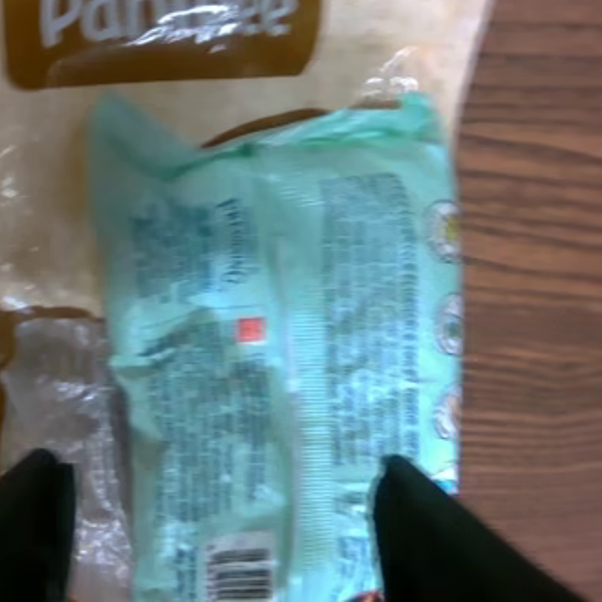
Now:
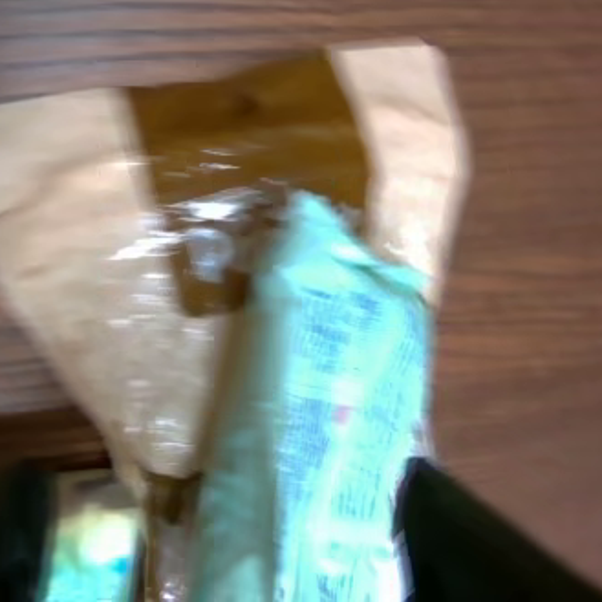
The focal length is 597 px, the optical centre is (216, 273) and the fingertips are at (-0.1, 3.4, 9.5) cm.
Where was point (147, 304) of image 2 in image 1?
out of view
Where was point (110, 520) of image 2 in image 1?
out of view
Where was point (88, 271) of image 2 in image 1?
out of view
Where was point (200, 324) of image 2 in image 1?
[28, 96]
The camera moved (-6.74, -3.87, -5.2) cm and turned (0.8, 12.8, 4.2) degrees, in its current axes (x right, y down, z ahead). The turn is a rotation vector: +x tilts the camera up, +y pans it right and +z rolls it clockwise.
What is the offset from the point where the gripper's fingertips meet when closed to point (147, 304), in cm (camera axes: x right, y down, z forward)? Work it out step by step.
Same point in image 1: out of view, so can't triangulate
Depth by eye: about 15.5 cm
Right of the camera = (x - centre x) * depth / focal length = (147 - 216) * 15.5 / 597 = -1.8 cm
Down from the camera = (y - centre y) * depth / focal length = (304 - 273) * 15.5 / 597 = 0.8 cm
From the fingertips = (right, down, depth) - fingertips = (-1.8, 0.8, 15.5) - (-0.1, 3.4, 9.5) = (-1.7, -2.6, 6.0) cm
Would the fingertips close on that exact spot? no
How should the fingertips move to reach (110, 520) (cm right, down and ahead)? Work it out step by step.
Same point in image 1: out of view, so can't triangulate
Depth by eye: about 16.4 cm
Right of the camera = (x - centre x) * depth / focal length = (110 - 216) * 16.4 / 597 = -2.9 cm
Down from the camera = (y - centre y) * depth / focal length = (520 - 273) * 16.4 / 597 = 6.8 cm
From the fingertips = (right, down, depth) - fingertips = (-2.9, 6.8, 16.4) - (-0.1, 3.4, 9.5) = (-2.8, 3.4, 6.9) cm
Would the fingertips close on that exact spot? no
